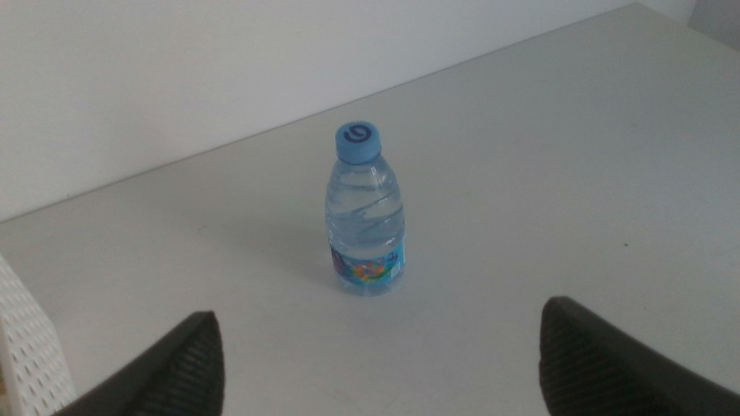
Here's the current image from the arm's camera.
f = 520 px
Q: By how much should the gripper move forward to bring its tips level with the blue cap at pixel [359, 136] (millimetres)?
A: 251 millimetres
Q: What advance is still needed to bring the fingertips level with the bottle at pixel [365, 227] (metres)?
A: 0.265 metres
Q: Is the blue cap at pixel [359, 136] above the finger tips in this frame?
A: yes
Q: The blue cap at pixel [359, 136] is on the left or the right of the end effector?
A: left
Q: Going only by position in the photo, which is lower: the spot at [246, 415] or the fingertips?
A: the spot at [246, 415]
